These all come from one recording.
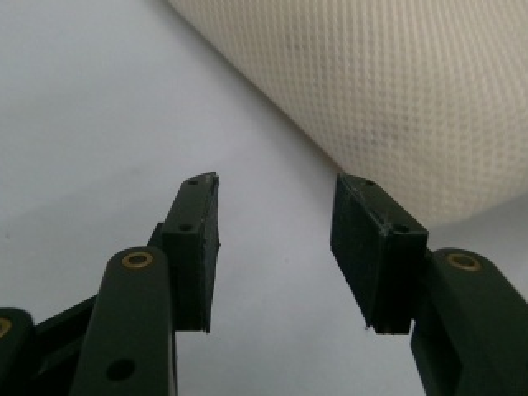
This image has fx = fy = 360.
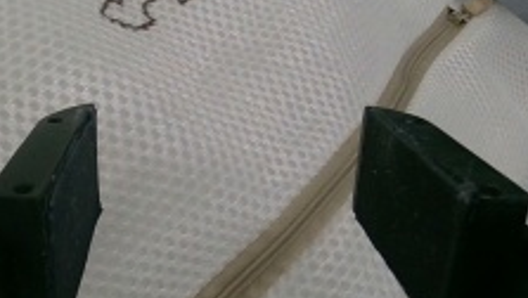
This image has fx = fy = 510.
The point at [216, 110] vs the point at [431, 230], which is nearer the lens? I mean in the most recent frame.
The point at [431, 230]
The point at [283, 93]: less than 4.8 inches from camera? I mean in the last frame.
No
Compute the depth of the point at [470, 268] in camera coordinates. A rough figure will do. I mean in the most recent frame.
3 inches
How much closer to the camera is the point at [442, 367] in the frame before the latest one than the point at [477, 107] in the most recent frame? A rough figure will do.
8 inches
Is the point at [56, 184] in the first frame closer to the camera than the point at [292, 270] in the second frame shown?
Yes
